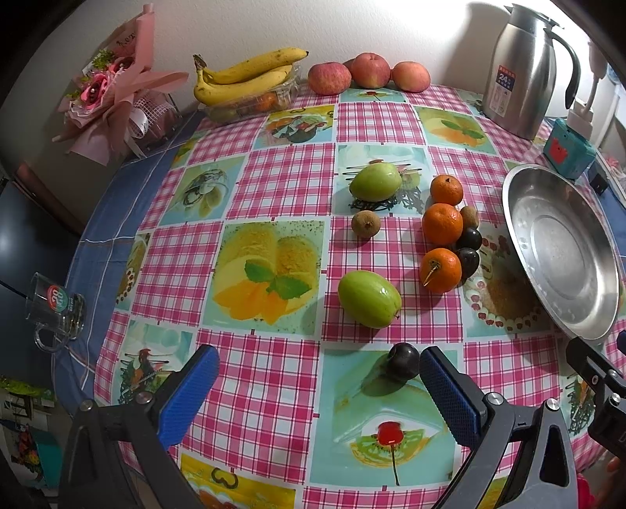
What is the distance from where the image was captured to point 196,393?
8.1 centimetres

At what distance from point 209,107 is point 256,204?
260 mm

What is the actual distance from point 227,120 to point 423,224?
1.298ft

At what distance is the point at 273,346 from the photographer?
19.9cm

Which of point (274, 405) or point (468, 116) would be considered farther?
point (468, 116)

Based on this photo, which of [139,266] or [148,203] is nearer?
[139,266]

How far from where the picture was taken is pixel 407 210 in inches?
9.18

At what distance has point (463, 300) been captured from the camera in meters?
0.188

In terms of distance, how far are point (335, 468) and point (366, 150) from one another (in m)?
0.342

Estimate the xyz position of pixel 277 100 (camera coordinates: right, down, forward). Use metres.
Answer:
(-0.070, -0.303, 0.332)

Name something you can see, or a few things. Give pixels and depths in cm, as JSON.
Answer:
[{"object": "worktop", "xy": [282, 188], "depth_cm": 27.0}, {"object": "dark plum", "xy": [403, 361], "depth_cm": 15.8}]

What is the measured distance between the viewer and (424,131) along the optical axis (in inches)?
10.90

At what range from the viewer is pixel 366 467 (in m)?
0.140

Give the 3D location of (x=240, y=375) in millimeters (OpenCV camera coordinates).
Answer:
(-68, 88, 191)

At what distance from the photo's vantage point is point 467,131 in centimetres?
26.9

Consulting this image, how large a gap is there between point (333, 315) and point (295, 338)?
38 millimetres

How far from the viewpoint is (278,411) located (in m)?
0.171

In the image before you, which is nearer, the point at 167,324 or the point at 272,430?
the point at 272,430
